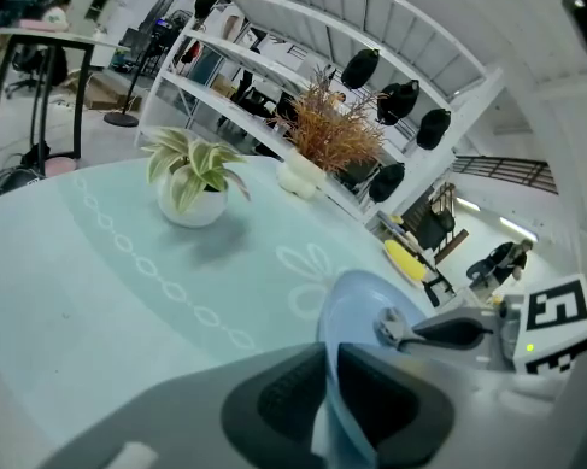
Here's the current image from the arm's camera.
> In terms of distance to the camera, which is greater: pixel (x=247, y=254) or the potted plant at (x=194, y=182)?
pixel (x=247, y=254)
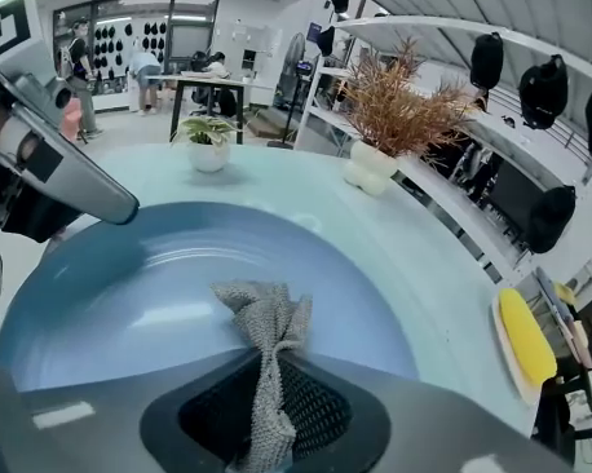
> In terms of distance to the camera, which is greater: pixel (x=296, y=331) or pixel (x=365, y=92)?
pixel (x=365, y=92)
